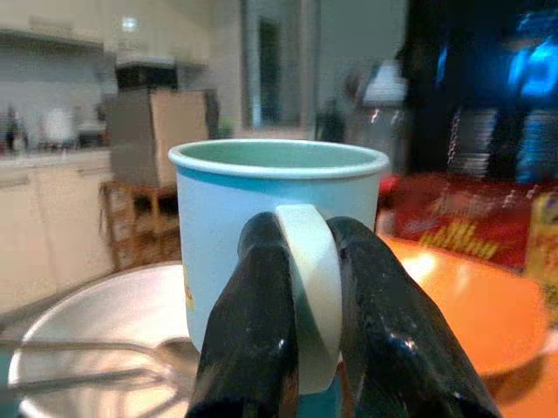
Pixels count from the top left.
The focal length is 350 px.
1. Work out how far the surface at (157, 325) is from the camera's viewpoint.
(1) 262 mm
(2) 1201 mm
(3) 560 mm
1
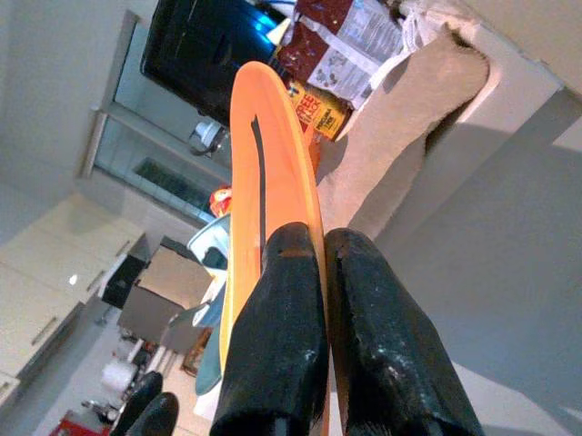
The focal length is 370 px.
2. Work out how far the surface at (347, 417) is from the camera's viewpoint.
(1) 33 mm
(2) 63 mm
2
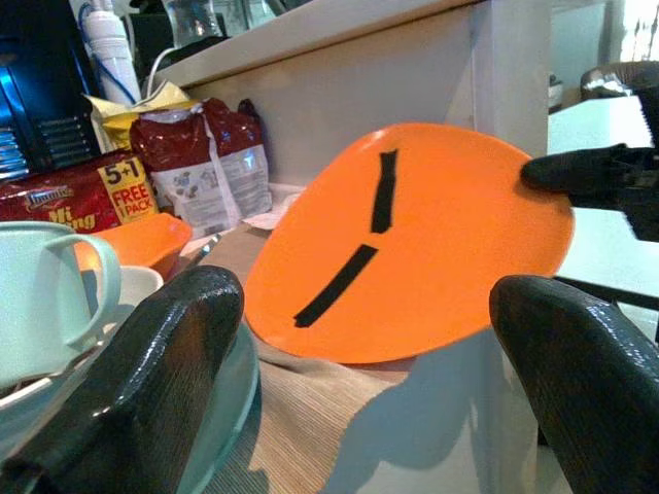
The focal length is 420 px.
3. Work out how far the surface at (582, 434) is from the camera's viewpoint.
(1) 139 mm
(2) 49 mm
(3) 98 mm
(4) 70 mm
4
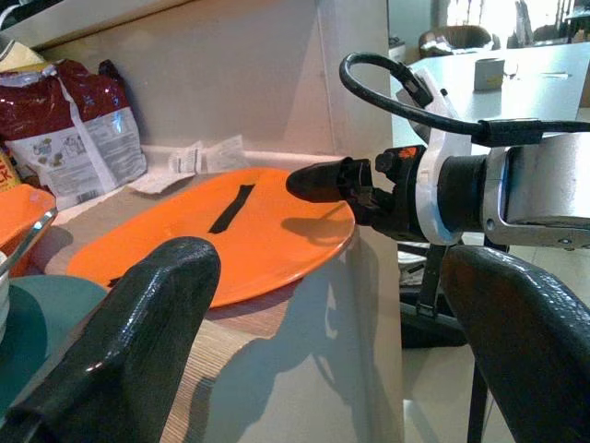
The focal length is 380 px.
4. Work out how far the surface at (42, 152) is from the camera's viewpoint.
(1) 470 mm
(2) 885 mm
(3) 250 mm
1
